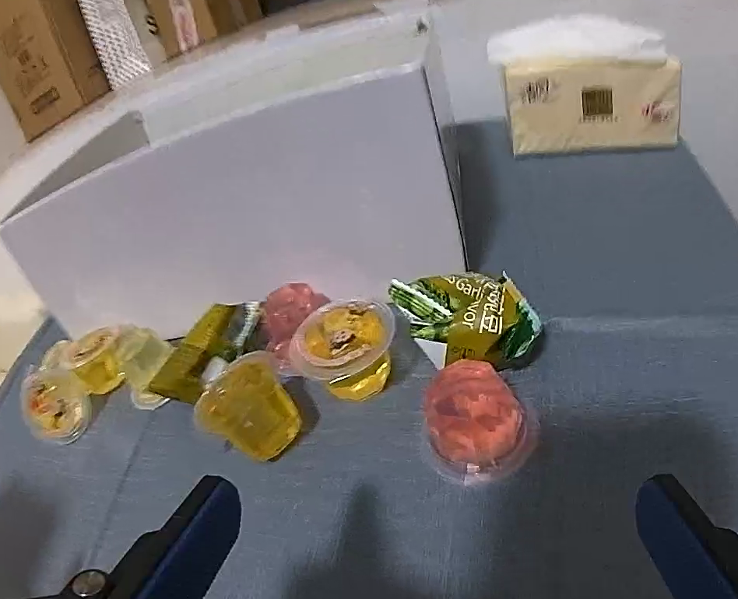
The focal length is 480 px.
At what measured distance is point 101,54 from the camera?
0.748 meters

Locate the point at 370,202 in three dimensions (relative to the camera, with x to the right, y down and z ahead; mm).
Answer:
(0, -44, 213)

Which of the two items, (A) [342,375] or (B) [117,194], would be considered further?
(B) [117,194]

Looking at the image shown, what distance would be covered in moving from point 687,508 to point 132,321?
30.2 cm

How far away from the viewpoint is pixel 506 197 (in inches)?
11.98

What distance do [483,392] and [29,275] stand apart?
0.296 m

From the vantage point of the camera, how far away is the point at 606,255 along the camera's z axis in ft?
0.778

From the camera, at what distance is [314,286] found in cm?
24.8

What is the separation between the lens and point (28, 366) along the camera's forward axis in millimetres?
340

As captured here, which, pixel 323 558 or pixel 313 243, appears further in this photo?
pixel 313 243

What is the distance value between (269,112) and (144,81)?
55.2 centimetres

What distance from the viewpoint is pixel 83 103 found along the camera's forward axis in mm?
748

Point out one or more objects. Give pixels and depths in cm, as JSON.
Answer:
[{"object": "tissue box", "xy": [594, 105], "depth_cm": 29.9}, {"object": "green packet", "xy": [473, 319], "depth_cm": 18.4}]

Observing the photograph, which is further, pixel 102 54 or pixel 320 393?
pixel 102 54

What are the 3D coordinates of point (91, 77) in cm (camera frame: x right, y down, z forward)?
(-55.4, -44.0, 75.1)

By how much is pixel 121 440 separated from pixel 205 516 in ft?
0.603

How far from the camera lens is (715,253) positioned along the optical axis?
0.215 meters

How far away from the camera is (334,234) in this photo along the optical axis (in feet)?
0.740
